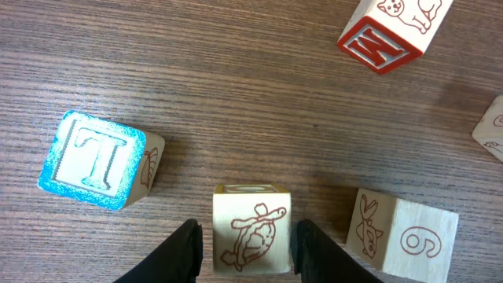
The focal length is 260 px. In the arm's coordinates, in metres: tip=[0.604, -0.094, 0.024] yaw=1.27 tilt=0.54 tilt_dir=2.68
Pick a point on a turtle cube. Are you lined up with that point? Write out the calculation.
Turtle cube: at (251, 240)
Spot straight below the gripper: (249, 232)
Error right in the picture ≈ 0.001 m
Error up in the picture ≈ -0.002 m
Picture right, in the arm's axes = (cos(yaw), sin(yaw)) = (cos(1.27), sin(1.27)) = (0.296, 0.955)
Picture up, in the arm's axes = (-sin(yaw), cos(yaw)) = (-0.955, 0.296)
Move = error right · picture right + error up · picture up = 0.001 · (0.296, 0.955) + (-0.002) · (-0.955, 0.296) = (0.002, 0.000) m
Target = tip + move = (0.604, -0.094) + (0.002, 0.000) = (0.606, -0.094) m
Distance to move = √(0.002² + 0.000²) = 0.002 m
Lined up (within 0.02 m)? 0.002 < 0.02, so yes
